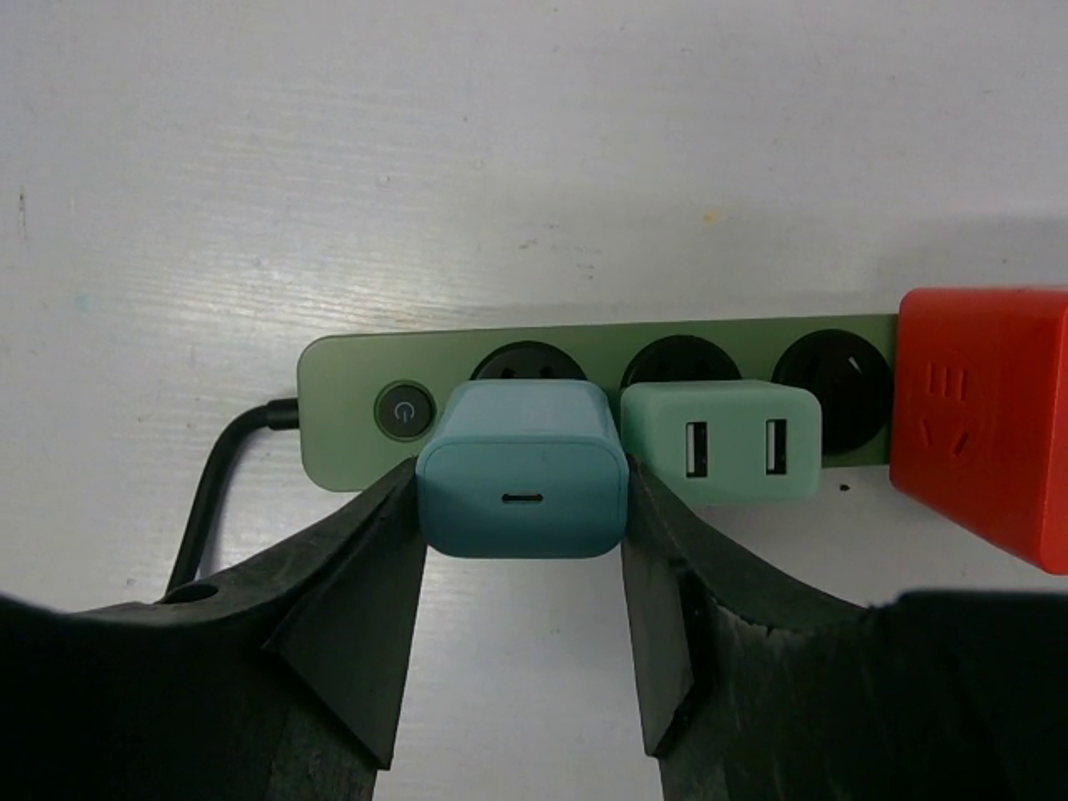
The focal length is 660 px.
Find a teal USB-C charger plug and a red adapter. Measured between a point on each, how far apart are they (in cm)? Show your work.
Teal USB-C charger plug: pixel (521, 468), depth ≈ 13.0 cm
Red adapter: pixel (980, 382), depth ≈ 15.5 cm
Gap across the image ≈ 11.0 cm
Depth gap = 15.5 − 13.0 = 2.5 cm
Distance = √(gap across the image² + depth gap²) = √(11.0² + 2.5²) = 11.3 cm
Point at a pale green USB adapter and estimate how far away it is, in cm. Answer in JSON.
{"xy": [721, 441], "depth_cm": 14.5}
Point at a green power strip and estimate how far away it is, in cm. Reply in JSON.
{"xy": [346, 374], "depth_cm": 18.6}
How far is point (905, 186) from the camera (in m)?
0.219
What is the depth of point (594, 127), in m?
0.213
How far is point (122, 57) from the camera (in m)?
0.205
